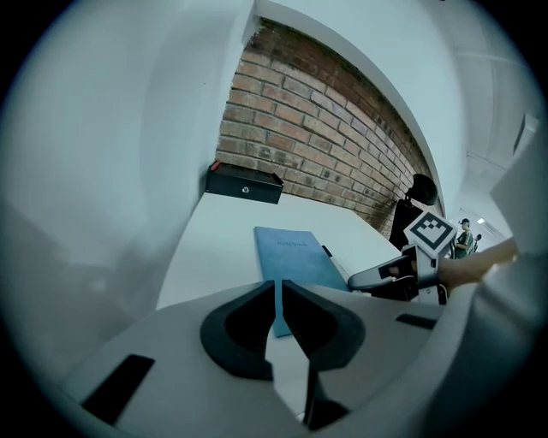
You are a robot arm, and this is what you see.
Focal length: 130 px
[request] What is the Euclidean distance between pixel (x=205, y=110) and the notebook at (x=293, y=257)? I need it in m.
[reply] 0.393 m
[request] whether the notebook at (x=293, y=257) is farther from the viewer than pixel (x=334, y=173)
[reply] nope
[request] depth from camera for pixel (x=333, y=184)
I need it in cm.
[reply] 64.3 cm
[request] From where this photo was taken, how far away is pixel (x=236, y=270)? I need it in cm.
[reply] 18.6 cm
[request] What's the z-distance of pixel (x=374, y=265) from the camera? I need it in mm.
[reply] 303 mm
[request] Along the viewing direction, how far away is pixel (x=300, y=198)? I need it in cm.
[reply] 60.9 cm
